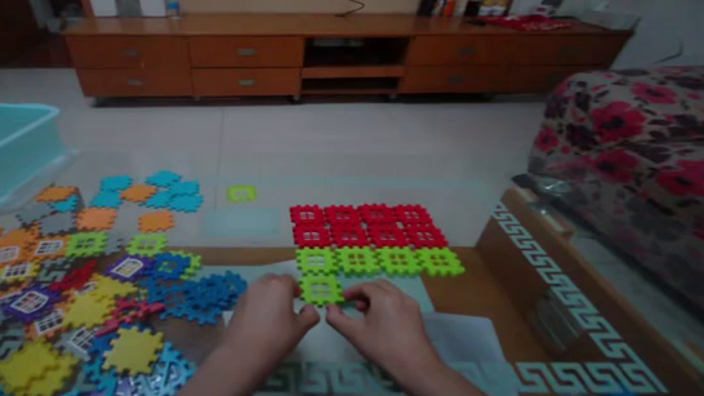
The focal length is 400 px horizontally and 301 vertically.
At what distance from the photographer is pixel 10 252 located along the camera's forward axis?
506 millimetres

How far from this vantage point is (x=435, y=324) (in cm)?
87.6

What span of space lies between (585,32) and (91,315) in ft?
7.668

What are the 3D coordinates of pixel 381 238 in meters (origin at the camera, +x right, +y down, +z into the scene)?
(0.038, 0.074, 0.630)

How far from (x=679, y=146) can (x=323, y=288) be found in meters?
0.967

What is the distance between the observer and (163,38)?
148.9 cm

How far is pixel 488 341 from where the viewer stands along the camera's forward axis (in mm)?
878

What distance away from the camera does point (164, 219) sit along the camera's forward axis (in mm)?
605

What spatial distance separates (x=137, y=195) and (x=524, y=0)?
2413 millimetres

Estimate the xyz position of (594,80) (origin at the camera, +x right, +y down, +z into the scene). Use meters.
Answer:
(0.629, -0.417, 1.146)

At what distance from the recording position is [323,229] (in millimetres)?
628

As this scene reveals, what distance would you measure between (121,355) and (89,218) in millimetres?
284

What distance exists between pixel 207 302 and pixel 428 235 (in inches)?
13.29

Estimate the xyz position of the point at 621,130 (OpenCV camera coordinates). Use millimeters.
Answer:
(639, -228, 1095)

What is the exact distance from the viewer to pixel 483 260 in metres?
1.064

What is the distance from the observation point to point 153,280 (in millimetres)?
502

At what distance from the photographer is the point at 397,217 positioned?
67.4 cm
